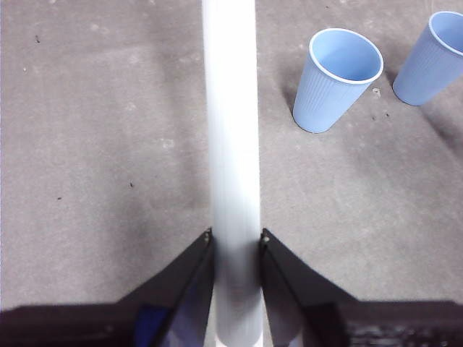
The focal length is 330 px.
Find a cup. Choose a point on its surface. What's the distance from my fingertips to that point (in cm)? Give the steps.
Where the fingertips would meet: at (236, 240), depth ≈ 13.3 cm
Cup: at (343, 61), depth ≈ 39.8 cm
Forward = object depth − fingertip depth = 39.8 − 13.3 = 26.5 cm
Right of the fingertips ≈ 12.8 cm
Down from the fingertips ≈ -16.3 cm
Distance = √(forward² + right² + down²) = √(26.5² + 12.8² + (-16.3)²) = 33.6 cm
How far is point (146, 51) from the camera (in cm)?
46.1
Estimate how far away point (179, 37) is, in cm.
48.3
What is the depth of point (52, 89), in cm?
40.9
